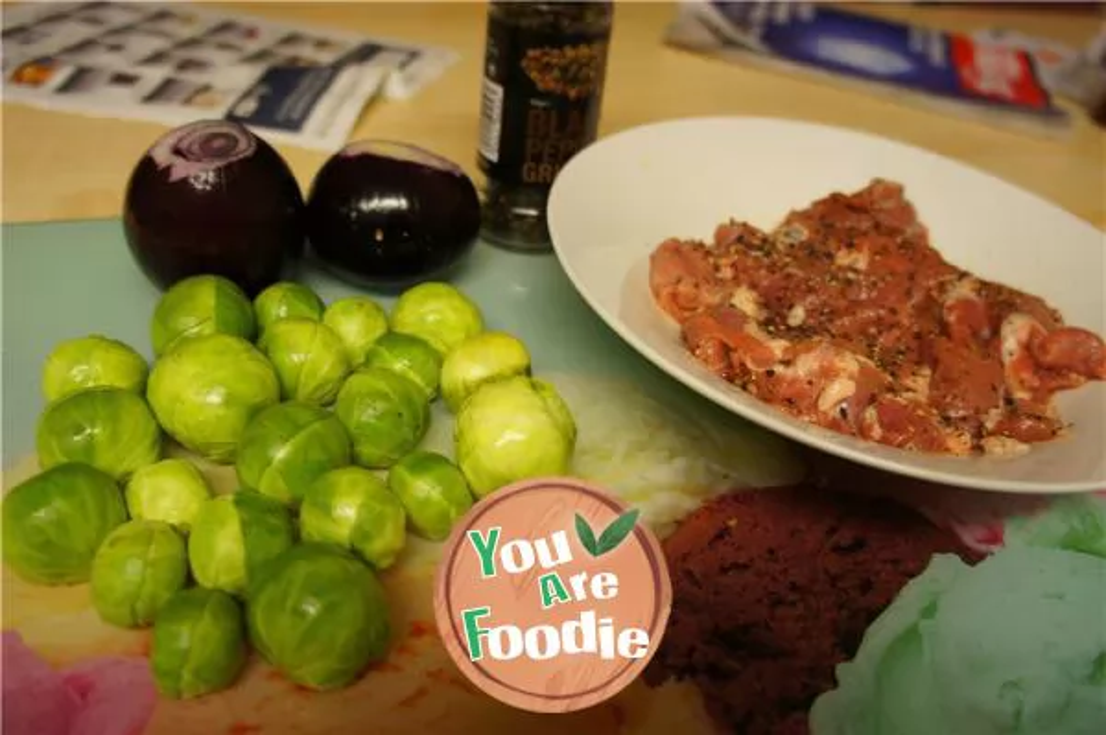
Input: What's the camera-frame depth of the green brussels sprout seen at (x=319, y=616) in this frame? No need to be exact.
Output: 0.41 m
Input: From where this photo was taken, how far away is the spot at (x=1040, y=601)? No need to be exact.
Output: 0.46 m
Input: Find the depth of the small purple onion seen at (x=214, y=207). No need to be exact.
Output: 0.50 m
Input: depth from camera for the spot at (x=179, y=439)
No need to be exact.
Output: 0.47 m
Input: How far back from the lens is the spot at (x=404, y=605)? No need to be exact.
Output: 0.44 m
